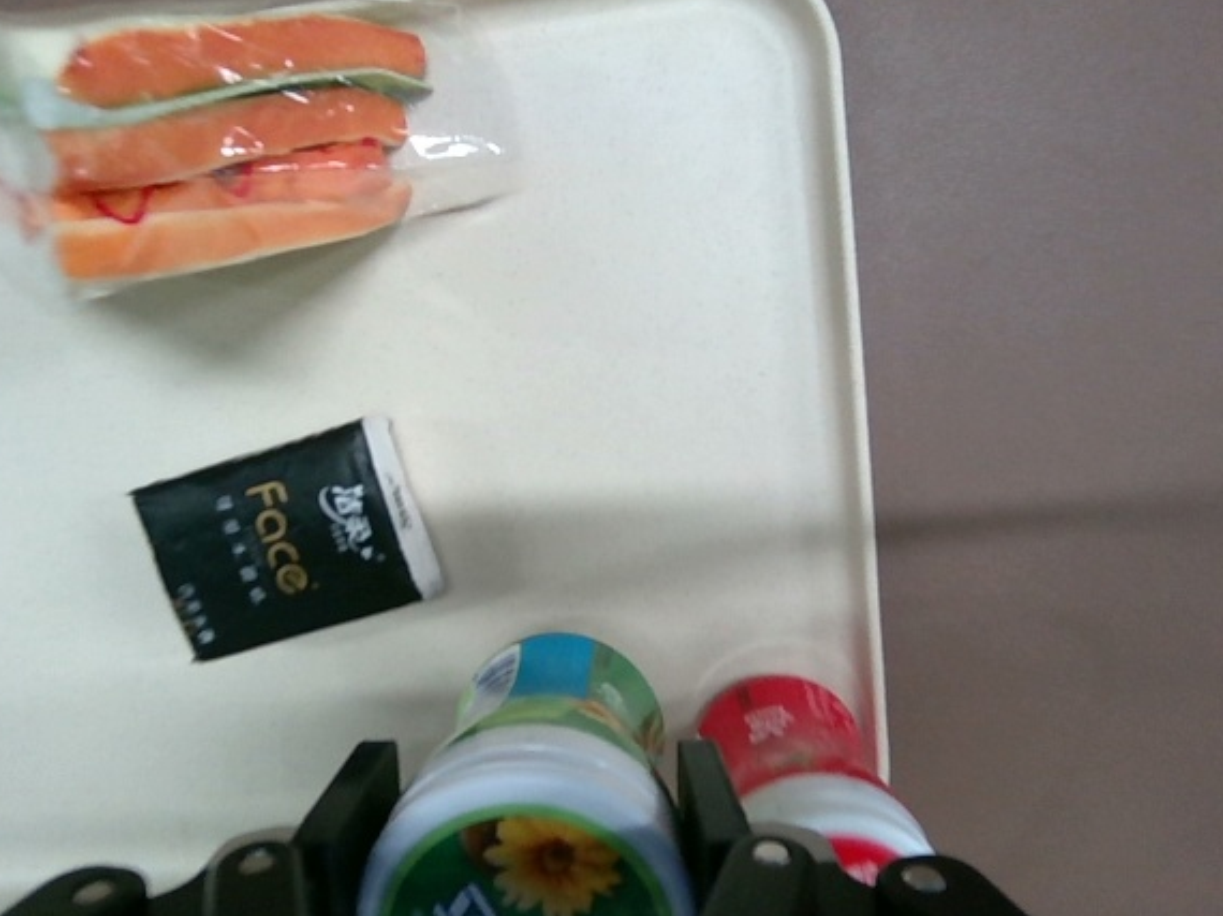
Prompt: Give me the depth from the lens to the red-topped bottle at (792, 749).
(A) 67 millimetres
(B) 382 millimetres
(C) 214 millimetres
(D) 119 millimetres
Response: C

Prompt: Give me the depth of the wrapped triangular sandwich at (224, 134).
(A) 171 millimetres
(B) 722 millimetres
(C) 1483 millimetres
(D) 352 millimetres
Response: A

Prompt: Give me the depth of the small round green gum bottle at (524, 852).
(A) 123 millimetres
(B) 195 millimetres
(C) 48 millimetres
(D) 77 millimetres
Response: A

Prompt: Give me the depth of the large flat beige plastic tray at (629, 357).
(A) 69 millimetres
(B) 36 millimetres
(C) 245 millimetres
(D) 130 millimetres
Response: C

